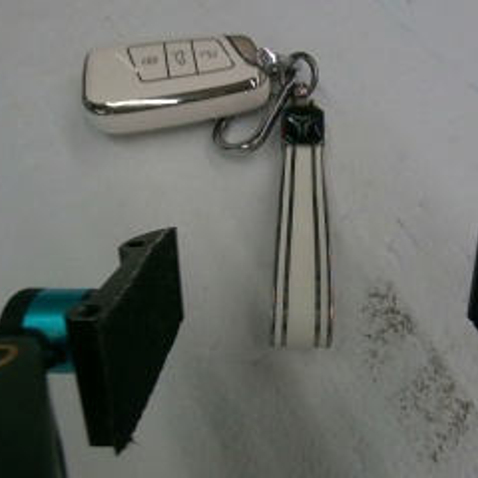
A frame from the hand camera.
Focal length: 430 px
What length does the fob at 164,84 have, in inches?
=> 2.5 inches
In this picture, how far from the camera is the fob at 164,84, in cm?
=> 15.2 centimeters
